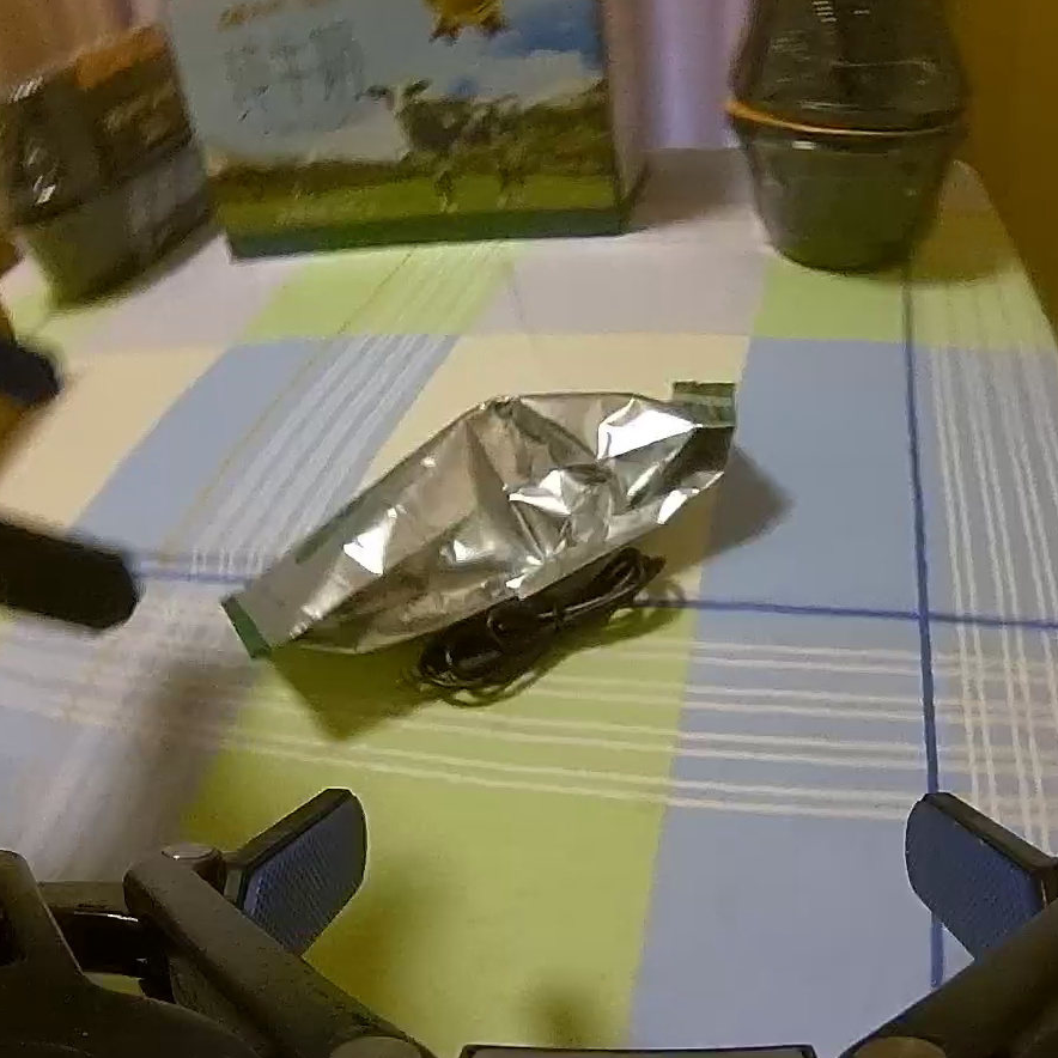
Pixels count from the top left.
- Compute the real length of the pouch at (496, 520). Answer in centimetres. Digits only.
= 16.5
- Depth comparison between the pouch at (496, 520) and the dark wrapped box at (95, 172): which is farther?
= dark wrapped box
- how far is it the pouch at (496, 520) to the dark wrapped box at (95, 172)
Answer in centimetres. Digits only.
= 45.3
